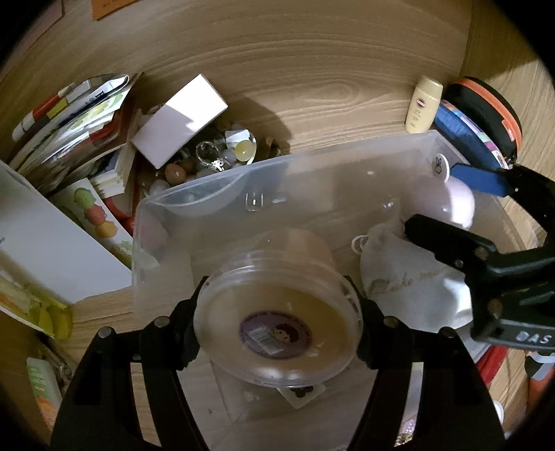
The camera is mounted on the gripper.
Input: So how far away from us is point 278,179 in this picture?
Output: ~14.6 cm
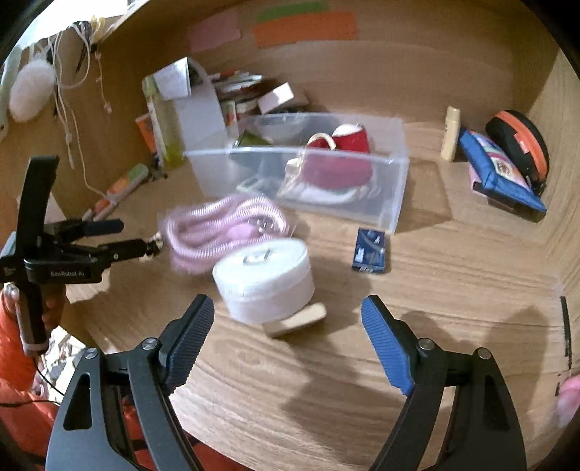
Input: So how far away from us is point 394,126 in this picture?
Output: ~25.8 cm
